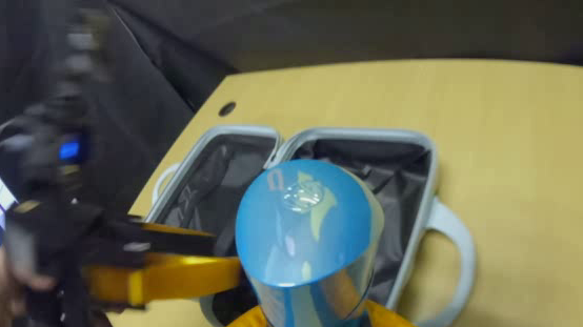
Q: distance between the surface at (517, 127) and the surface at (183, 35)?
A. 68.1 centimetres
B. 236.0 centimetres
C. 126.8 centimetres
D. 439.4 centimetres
A.
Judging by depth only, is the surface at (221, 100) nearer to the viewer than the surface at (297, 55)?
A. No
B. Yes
A.
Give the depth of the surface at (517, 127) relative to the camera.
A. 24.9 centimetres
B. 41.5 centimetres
B.
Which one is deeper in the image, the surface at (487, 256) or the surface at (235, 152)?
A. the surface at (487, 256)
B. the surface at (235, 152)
B.
